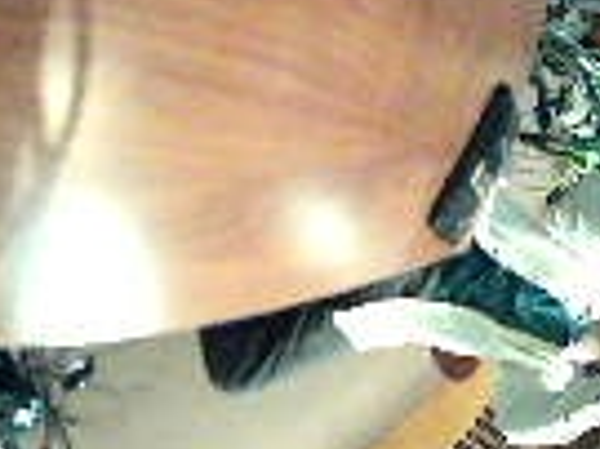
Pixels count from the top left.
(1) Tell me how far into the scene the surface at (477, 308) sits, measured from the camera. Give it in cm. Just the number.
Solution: 69.1
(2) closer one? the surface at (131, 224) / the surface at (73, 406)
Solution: surface at (131, 224)
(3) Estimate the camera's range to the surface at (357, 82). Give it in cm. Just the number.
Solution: 15.5
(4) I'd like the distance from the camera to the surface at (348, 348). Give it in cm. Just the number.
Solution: 82.9
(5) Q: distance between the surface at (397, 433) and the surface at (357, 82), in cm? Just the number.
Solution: 532.4
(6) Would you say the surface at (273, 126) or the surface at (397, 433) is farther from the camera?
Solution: surface at (397, 433)
